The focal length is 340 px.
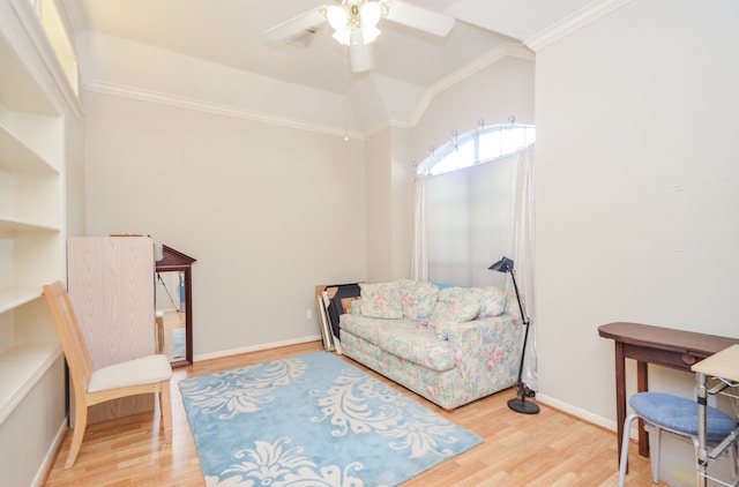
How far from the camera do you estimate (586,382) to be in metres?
2.42

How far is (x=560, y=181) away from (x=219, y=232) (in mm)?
3471

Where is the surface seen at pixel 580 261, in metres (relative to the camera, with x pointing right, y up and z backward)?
(1.51, -0.13, -2.44)

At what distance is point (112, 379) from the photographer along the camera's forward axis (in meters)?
2.13

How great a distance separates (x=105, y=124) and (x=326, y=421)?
3519 mm

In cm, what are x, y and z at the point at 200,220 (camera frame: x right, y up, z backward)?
(-191, 25, -383)

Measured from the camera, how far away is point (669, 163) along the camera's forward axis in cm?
201

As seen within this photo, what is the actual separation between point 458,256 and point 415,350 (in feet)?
4.72

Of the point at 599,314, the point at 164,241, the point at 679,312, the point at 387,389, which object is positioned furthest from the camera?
the point at 164,241

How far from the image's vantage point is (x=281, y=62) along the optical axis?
3.67m

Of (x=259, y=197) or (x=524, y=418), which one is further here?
(x=259, y=197)

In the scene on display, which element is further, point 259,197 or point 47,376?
point 259,197

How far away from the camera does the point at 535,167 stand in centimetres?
273

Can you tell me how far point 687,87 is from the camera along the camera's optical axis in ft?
6.34

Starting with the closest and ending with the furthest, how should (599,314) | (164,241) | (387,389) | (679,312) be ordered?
(679,312) → (599,314) → (387,389) → (164,241)

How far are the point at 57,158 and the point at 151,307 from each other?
1.24 meters

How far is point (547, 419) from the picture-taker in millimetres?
2451

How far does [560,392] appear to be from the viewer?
2582 mm

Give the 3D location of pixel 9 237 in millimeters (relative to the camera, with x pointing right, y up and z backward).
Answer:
(-2427, 43, -2293)

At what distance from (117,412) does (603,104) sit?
4.17 metres

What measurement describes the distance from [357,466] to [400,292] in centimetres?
210

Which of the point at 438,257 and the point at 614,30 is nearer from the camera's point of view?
the point at 614,30

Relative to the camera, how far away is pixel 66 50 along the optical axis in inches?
108
